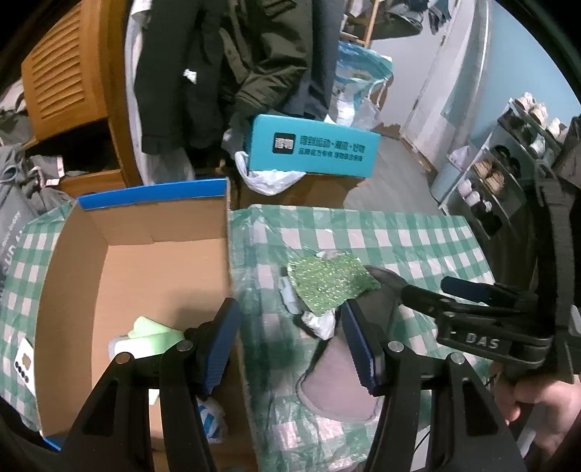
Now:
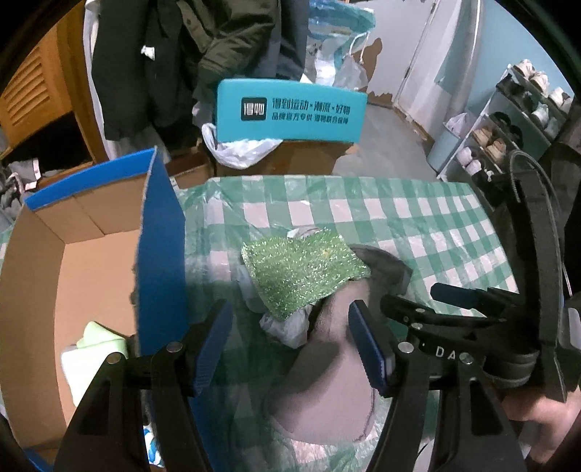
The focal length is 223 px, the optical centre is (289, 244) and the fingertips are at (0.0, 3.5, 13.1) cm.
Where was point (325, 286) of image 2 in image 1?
[348, 294]
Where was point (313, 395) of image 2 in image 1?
[336, 379]
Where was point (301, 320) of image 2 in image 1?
[331, 318]
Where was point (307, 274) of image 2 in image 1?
[335, 285]
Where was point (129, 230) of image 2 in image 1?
[179, 240]
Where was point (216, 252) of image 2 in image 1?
[262, 265]
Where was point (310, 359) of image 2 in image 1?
[335, 349]
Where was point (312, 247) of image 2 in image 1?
[338, 266]
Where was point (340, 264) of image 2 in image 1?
[358, 279]
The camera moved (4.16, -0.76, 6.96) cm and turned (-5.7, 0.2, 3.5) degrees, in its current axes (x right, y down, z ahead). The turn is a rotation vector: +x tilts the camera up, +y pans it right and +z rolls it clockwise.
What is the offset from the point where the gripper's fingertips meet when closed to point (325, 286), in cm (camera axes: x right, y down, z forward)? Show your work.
Match in image 1: (348, 294)
Lens distortion: too large to triangulate
Estimated depth ≈ 19.0 cm
Right of the camera ≈ 3.2 cm
Down from the camera ≈ 3.7 cm
From the fingertips = (right, down, depth) - fingertips = (3.2, 3.7, 19.0) - (0.0, 3.5, 13.1) = (3.2, 0.2, 5.9) cm
Is that point where the fingertips would close? no
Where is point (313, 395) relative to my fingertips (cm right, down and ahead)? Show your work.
Match in image 1: (336, 379)
Lens distortion: too large to triangulate
Estimated depth ≈ 16.3 cm
Right of the camera ≈ 2.2 cm
Down from the camera ≈ 13.4 cm
From the fingertips = (right, down, depth) - fingertips = (2.2, 13.4, 16.3) - (0.0, 3.5, 13.1) = (2.2, 9.9, 3.2) cm
Is that point where the fingertips would close? no
